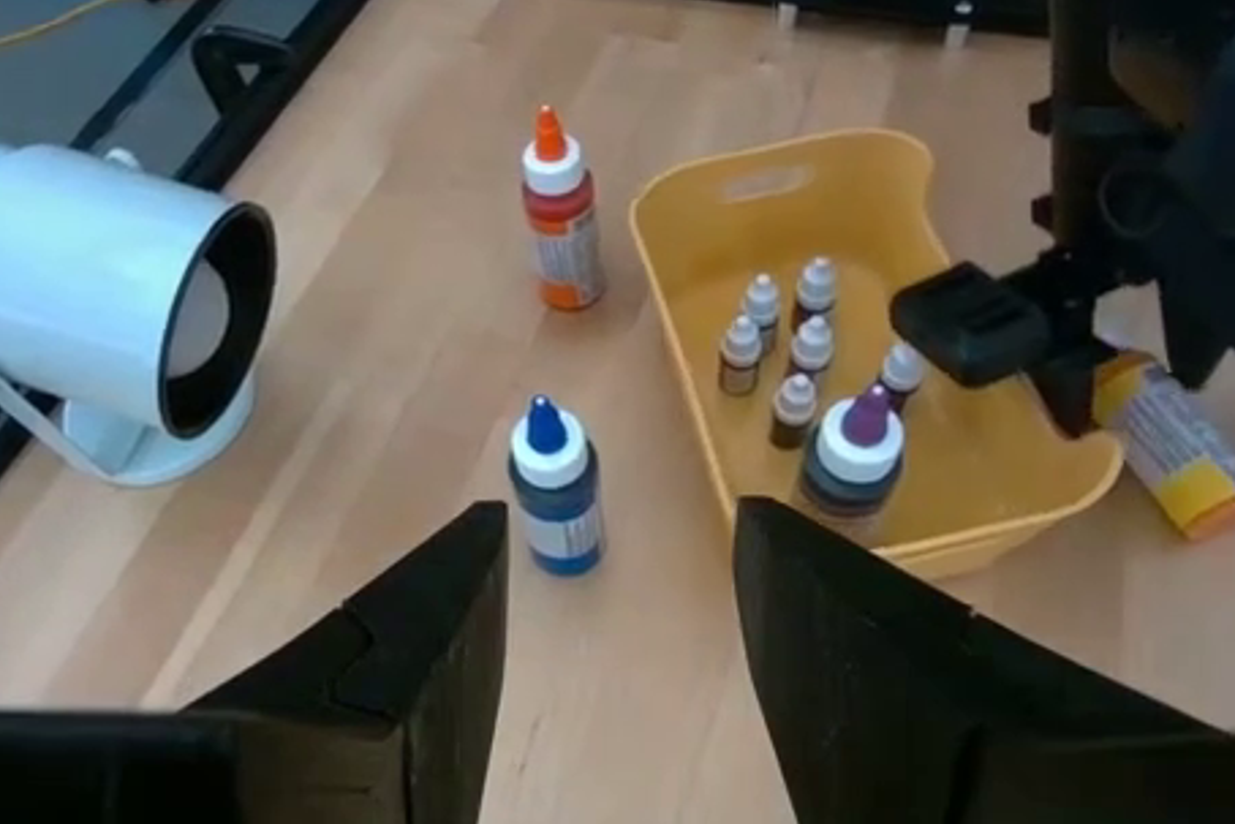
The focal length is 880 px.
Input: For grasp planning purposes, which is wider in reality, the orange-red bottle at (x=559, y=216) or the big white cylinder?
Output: The big white cylinder.
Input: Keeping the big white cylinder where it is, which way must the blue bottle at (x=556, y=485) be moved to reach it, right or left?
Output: Left.
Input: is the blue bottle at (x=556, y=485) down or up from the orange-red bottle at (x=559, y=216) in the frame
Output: Down.
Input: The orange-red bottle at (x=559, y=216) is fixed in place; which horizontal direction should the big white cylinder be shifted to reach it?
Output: Right.
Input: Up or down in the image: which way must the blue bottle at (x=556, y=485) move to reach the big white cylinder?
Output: Up.
